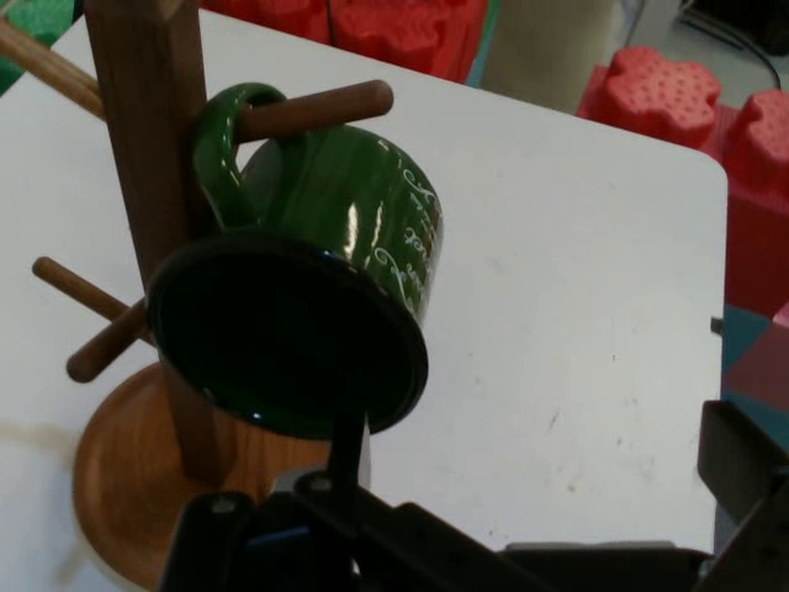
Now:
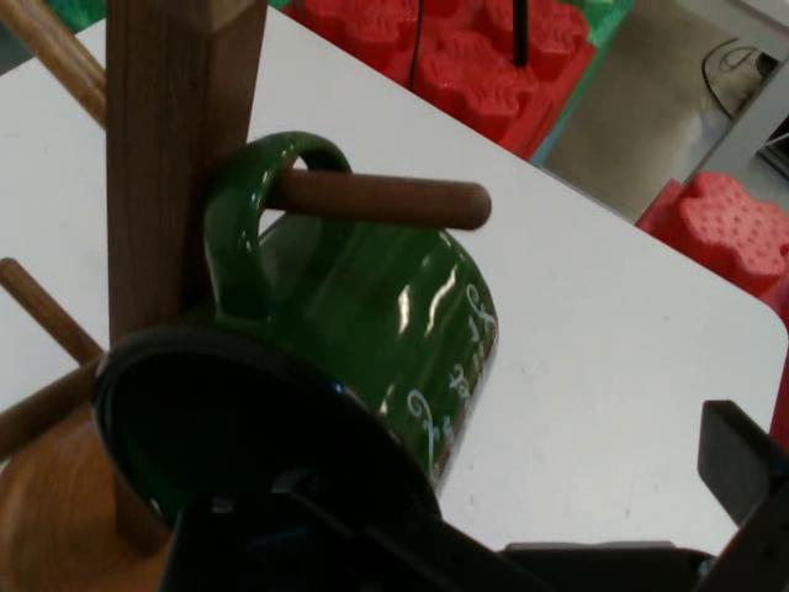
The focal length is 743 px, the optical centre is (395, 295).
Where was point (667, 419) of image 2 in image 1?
[631, 272]
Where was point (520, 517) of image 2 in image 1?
[522, 383]
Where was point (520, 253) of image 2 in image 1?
[469, 164]
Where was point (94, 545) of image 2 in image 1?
[171, 490]
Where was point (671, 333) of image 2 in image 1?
[619, 199]
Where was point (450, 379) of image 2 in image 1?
[405, 237]
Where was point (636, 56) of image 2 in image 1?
out of view
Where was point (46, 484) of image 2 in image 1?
[116, 452]
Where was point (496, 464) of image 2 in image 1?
[490, 346]
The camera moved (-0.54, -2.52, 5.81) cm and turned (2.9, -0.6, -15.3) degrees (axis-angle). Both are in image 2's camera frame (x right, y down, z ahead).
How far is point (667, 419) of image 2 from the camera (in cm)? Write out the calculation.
Match in image 1: (631, 272)
Lens distortion: small
Corrected for the turn = (631, 272) rotated by (-2.9, 0.6, 15.3) degrees = (633, 374)
Shift in y = 374 - 419 = -45 px
Pixels from centre = 374 - 295 = 79 px
Depth = (focal length * move down - pixels from centre * move ahead) / shift = (743 * (-2.52) - 79 * 5.81) / (-45) = (-1872.36 - 458.99) / (-45) = -2331.35 / (-45) = 51.8 cm
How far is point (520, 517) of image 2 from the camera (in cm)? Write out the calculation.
Match in image 1: (522, 383)
Lens distortion: small
Corrected for the turn = (522, 383) rotated by (-2.9, 0.6, 15.3) degrees = (498, 453)
Shift in y = 453 - 517 = -64 px
Pixels from centre = 453 - 295 = 158 px
Depth = (focal length * move down - pixels from centre * move ahead) / shift = (743 * (-2.52) - 158 * 5.81) / (-64) = (-1872.36 - 917.98) / (-64) = -2790.34 / (-64) = 43.6 cm
